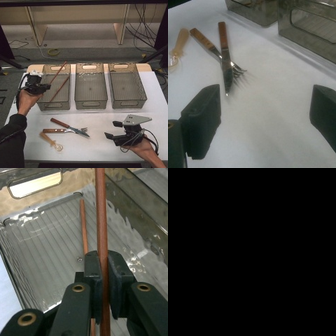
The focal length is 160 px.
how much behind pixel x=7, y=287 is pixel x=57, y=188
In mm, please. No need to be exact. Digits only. 63
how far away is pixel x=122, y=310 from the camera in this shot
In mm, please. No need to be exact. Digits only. 76
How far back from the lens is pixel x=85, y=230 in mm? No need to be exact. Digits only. 244
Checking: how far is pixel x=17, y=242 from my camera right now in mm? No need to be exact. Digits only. 237
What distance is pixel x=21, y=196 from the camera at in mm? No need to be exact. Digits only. 247
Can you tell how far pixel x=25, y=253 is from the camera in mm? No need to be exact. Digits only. 228
